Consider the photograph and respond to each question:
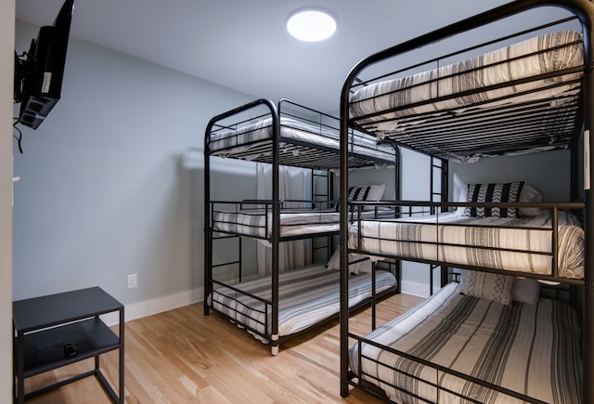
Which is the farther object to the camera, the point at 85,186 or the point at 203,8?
the point at 85,186

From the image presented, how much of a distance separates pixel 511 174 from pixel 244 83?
2.58 m

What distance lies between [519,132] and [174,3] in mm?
2141

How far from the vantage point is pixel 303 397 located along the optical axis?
4.83 feet

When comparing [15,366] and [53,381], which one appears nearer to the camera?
[15,366]

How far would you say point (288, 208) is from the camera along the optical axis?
3484mm

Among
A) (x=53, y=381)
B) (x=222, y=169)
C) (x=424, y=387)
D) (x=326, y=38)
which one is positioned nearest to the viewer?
(x=424, y=387)

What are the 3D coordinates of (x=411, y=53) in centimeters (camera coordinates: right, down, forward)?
(92, -119, 230)

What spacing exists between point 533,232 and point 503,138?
1.12 metres

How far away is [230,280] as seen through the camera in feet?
9.98

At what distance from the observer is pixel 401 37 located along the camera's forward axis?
2.05m

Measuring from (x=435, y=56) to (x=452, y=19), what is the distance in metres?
0.55

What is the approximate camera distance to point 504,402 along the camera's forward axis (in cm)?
108

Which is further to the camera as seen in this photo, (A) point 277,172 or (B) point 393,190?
(B) point 393,190

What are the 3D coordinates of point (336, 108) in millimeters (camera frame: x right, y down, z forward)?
(499, -1185, 3650)

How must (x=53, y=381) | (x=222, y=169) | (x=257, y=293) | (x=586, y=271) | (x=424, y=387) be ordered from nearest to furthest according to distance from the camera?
(x=586, y=271) → (x=424, y=387) → (x=53, y=381) → (x=257, y=293) → (x=222, y=169)

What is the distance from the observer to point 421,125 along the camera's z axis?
1.50m

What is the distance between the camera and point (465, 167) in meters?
2.76

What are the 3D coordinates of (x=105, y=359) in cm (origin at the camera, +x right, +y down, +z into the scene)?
(-121, 100, 183)

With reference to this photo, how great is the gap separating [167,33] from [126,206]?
136 centimetres

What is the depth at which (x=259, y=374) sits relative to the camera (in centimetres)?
167

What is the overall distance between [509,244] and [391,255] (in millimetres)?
464

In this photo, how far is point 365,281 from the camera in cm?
291
